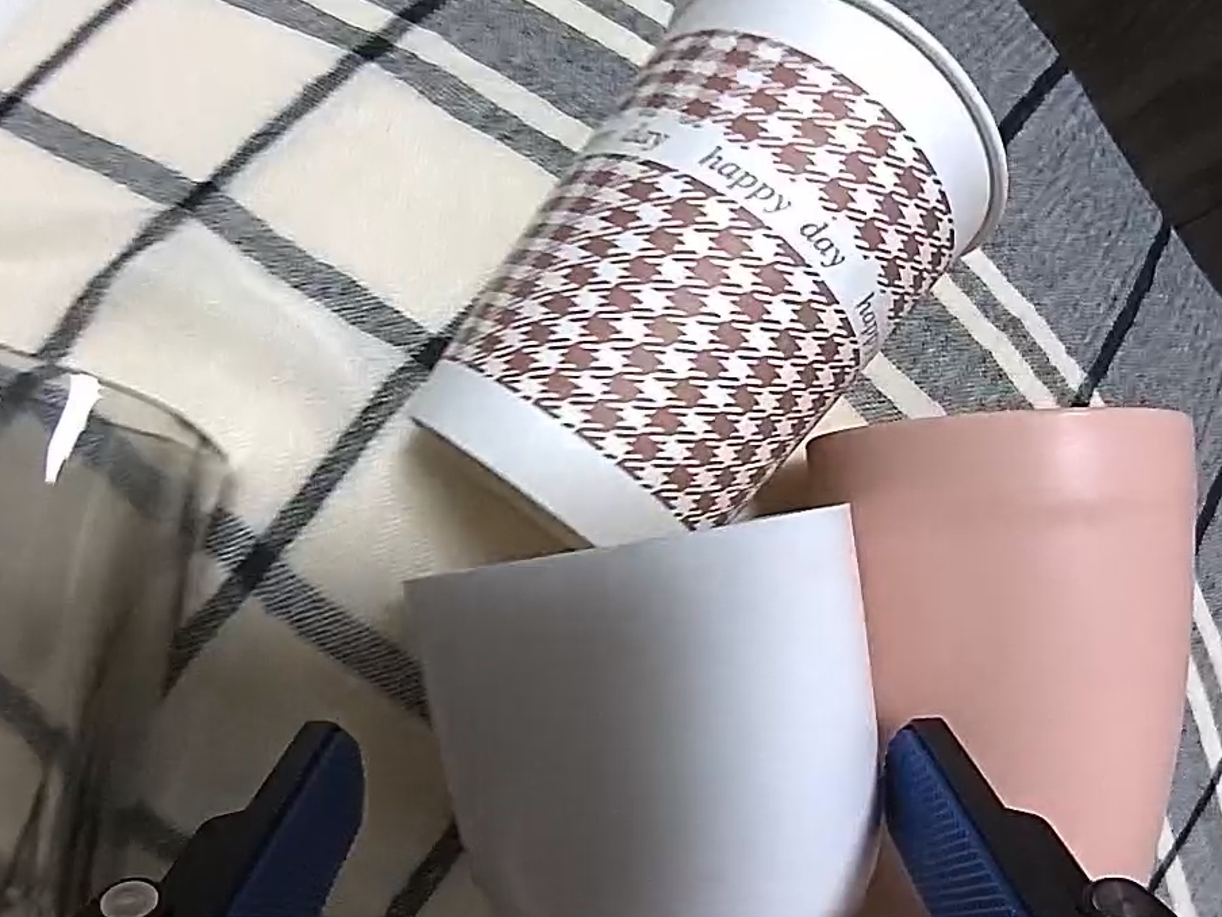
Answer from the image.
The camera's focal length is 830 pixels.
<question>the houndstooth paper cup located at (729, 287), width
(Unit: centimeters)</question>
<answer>Somewhere near 5.5 cm.</answer>
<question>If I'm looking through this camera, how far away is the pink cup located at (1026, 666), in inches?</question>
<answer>About 4.3 in from the camera.</answer>
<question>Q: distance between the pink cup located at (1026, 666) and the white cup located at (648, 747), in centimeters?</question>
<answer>Around 5.7 cm, point to point.</answer>
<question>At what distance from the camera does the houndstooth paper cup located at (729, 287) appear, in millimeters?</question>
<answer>About 110 mm from the camera.</answer>
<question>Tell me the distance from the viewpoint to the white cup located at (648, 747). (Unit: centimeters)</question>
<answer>Roughly 9.5 cm from the viewpoint.</answer>
